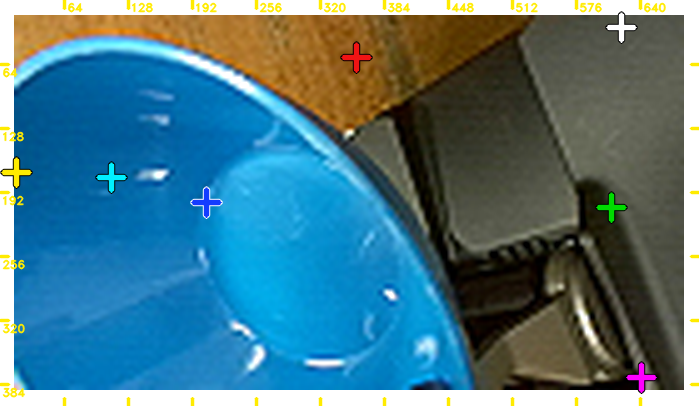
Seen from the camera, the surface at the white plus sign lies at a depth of 41 cm.
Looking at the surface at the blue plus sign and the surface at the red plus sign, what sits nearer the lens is the surface at the blue plus sign.
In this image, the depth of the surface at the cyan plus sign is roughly 17 cm.
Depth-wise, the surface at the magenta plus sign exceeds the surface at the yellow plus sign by 23 cm.
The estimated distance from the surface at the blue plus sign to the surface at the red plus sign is 82 cm.
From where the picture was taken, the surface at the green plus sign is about 42 cm away.
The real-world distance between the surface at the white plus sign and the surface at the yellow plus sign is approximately 47 cm.
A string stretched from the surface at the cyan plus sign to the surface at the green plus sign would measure 42 cm.
